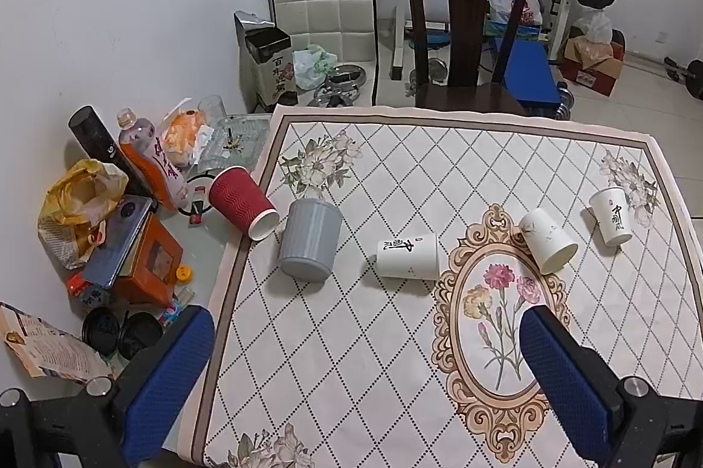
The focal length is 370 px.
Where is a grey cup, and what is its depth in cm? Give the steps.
Pixel: (309, 243)
Edges: (301, 279), (319, 198)
Size in the image = √((319 - 301)² + (279 - 198)²) = 83 px
Actual size ≈ 12.0 cm
Distance = focal length · actual size / size in the image = 370 · 12.0 / 83 = 53.5 cm
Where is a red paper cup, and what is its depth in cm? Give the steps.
Pixel: (236, 196)
Edges: (219, 174), (265, 237)
Size in the image = √((265 - 219)² + (237 - 174)²) = 78 px
Actual size ≈ 12.8 cm
Distance = focal length · actual size / size in the image = 370 · 12.8 / 78 = 60.7 cm
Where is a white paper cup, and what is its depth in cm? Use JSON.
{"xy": [551, 246], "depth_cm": 49.0}
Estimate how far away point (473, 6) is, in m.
1.105
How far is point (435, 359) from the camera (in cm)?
46.6
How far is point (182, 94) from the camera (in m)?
0.811
